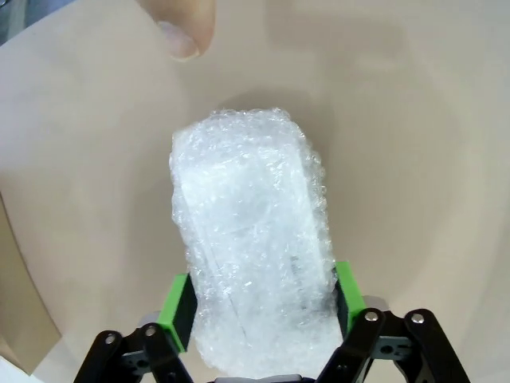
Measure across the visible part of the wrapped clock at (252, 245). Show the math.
True size ≈ 5.9 cm
Edges: (186, 254), (329, 235)
Size in pixels = √((329 − 186)² + (254 − 235)²) = 144 px
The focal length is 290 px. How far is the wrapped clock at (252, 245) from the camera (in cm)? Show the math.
Depth = focal length × true size ÷ size in pixels = 290 × 5.9 ÷ 144 = 11.9 cm
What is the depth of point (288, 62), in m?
0.160
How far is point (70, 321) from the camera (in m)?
0.288
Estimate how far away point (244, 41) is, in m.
0.159
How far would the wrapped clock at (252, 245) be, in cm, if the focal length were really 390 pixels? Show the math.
Depth = focal length × true size ÷ size in pixels = 390 × 5.9 ÷ 144 = 16.0 cm
